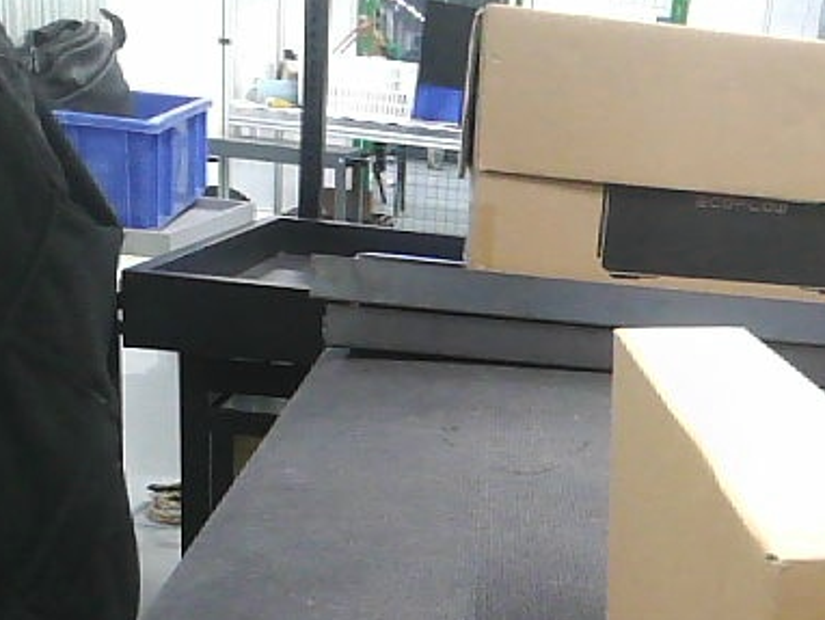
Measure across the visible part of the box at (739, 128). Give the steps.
True size ~ 21.0 cm
Edges: (722, 290), (749, 38)
Apparent size = sqrt((749 - 722)**2 + (290 - 38)**2) = 253 px
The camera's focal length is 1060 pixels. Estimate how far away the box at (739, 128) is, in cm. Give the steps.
Depth = focal length * true size / apparent size = 1060 * 21.0 / 253 = 88.0 cm
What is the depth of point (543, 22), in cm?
86.2
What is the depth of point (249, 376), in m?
1.432
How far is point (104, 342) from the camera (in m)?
0.866
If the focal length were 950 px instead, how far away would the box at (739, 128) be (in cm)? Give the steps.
Depth = focal length * true size / apparent size = 950 * 21.0 / 253 = 78.9 cm
